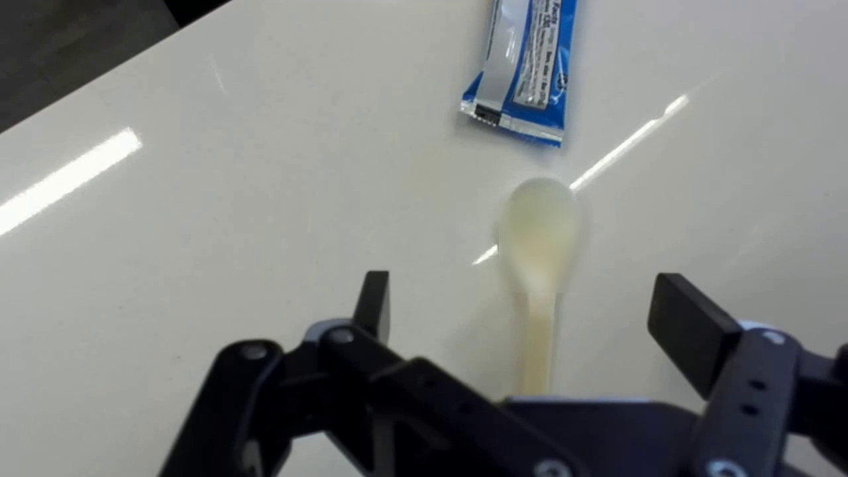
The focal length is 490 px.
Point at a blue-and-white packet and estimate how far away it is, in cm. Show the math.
Position in the image: (529, 73)
Opposite edges: (482, 65), (568, 73)
Size in pixels = √((568 − 482)² + (73 − 65)²) = 86 px
Real size ≈ 4.2 cm
Distance = focal length × real size / size in pixels = 490 × 4.2 / 86 = 23.9 cm
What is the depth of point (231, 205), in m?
0.211
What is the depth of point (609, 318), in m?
0.229
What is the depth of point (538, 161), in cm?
23.5
